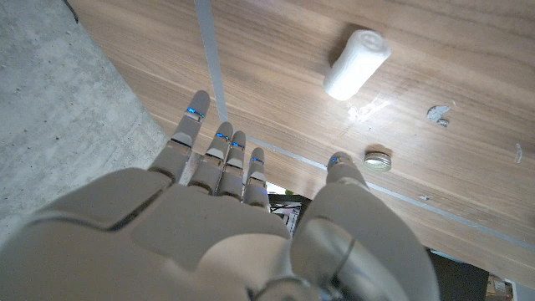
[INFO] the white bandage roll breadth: 3 cm
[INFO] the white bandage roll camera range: 14 cm
